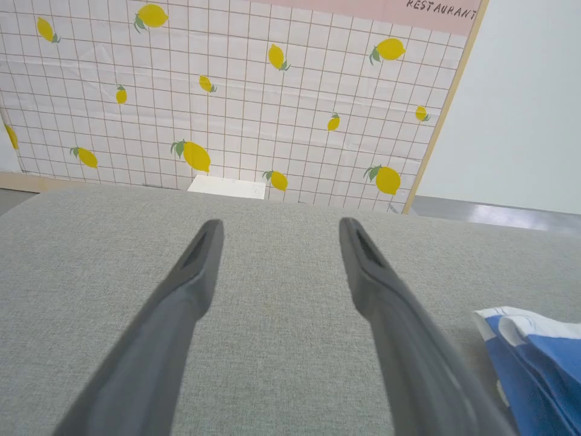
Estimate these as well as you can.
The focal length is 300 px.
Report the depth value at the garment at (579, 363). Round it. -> 17 cm
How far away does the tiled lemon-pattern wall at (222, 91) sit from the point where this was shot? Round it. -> 76 cm
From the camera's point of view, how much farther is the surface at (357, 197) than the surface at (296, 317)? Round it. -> 71 cm
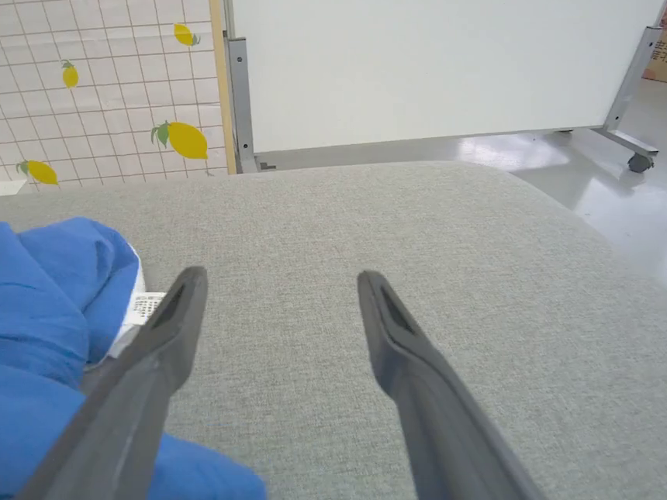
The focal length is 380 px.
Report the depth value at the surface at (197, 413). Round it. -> 17 cm
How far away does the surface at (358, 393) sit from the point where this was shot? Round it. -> 19 cm
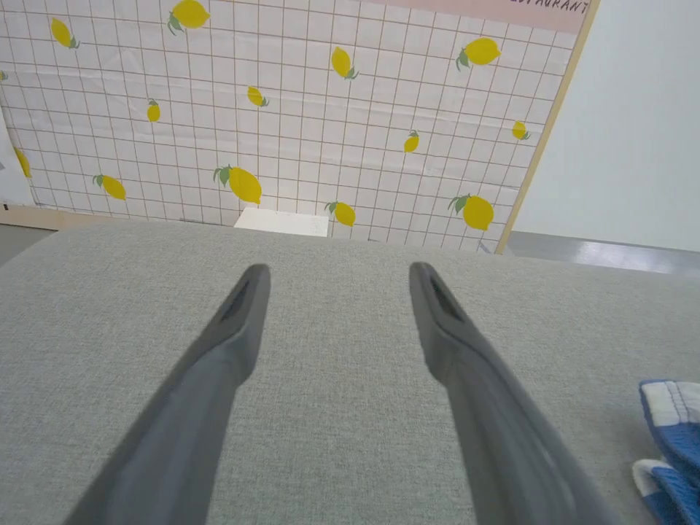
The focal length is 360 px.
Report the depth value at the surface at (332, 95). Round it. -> 75 cm
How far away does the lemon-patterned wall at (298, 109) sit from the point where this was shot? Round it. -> 76 cm
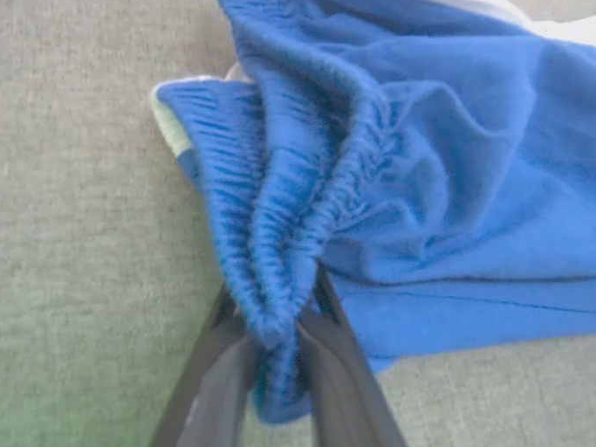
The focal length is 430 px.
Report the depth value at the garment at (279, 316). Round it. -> 8 cm
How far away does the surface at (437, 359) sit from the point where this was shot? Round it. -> 12 cm
